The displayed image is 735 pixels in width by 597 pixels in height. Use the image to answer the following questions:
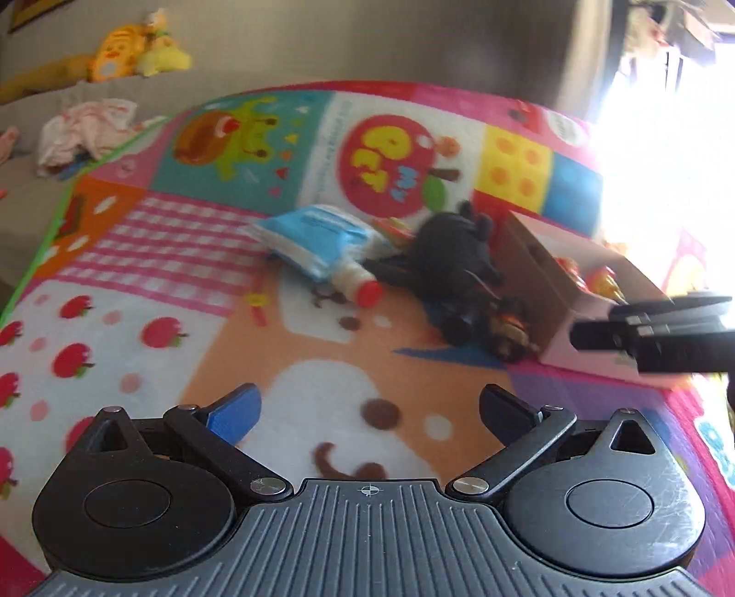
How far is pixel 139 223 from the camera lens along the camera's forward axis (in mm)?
313

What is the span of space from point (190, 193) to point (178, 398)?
11.64 inches

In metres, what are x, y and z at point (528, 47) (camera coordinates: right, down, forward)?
(0.417, -0.661, 0.628)

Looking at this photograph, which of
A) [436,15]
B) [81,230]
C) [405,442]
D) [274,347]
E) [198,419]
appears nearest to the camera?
[198,419]

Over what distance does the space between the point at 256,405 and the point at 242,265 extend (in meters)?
0.182

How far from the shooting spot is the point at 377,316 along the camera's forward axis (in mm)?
258

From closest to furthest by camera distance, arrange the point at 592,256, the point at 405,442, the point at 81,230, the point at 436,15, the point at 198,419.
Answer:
the point at 198,419
the point at 405,442
the point at 81,230
the point at 592,256
the point at 436,15

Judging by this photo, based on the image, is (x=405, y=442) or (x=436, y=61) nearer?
(x=405, y=442)

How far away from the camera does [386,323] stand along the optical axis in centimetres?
25.3

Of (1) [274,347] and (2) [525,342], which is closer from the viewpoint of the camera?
(1) [274,347]

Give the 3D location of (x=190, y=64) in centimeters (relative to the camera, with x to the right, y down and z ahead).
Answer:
(-65.2, -87.9, 91.2)

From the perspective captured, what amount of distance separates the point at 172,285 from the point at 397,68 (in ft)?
3.719

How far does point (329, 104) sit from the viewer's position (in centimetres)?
37.6

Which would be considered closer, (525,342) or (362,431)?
(362,431)

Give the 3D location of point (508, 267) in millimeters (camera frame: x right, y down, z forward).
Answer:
(149, -37, 342)

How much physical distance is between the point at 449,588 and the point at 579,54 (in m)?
0.831

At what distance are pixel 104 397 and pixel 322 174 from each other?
324mm

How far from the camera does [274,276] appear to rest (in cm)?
27.3

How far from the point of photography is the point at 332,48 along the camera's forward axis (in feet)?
3.108

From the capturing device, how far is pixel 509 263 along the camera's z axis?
34.1 cm

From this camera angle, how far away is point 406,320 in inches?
10.30

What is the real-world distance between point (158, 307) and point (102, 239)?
166 millimetres

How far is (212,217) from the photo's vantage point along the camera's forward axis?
1.142 feet
